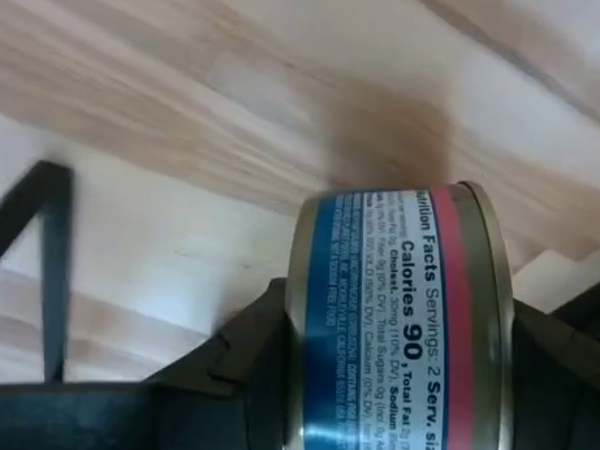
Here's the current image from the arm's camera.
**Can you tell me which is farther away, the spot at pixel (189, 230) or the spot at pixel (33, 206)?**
the spot at pixel (189, 230)

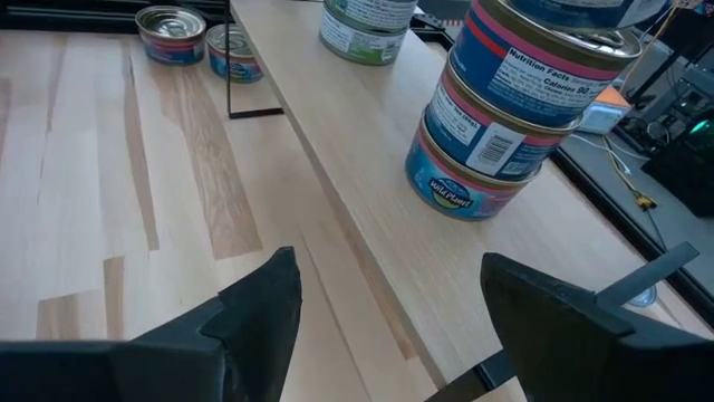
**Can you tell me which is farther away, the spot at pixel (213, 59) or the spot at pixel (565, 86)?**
the spot at pixel (213, 59)

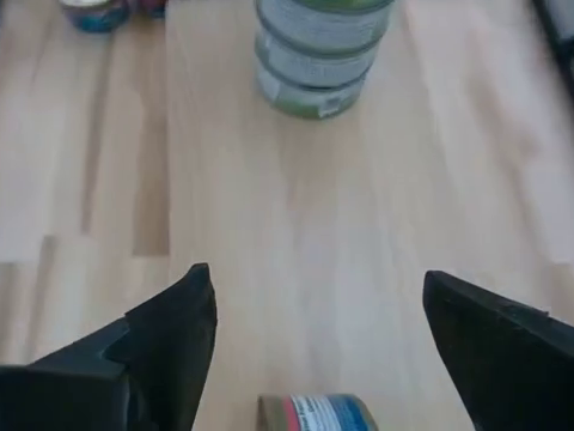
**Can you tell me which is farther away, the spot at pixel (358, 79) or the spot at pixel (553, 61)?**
the spot at pixel (553, 61)

